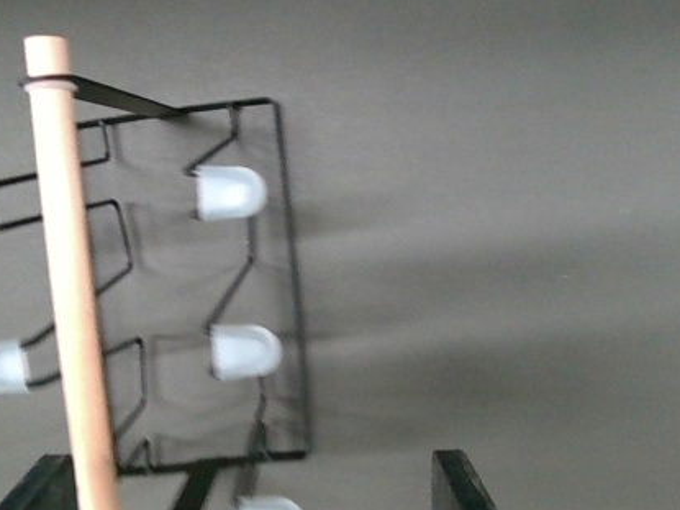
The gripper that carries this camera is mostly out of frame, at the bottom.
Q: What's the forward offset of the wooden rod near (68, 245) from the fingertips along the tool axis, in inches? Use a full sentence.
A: Along the tool axis, the wooden rod near (68, 245) sits beyond the tool tip by 1.7 inches.
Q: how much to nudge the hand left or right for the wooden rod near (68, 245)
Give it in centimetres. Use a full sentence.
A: Compared with the fingertips, the wooden rod near (68, 245) sits off to the side by 6.3 centimetres left.
